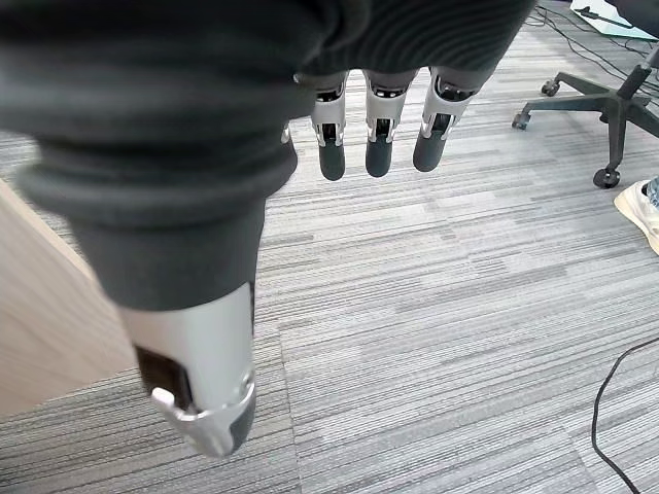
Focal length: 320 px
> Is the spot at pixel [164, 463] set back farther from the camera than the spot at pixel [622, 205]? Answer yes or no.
No
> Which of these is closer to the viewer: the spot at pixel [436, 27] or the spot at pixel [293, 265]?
spot at pixel [436, 27]
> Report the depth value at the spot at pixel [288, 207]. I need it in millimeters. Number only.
726
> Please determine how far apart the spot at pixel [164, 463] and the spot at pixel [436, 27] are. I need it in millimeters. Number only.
543
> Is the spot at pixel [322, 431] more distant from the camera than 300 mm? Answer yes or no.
Yes
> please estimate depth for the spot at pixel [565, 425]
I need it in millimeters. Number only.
489
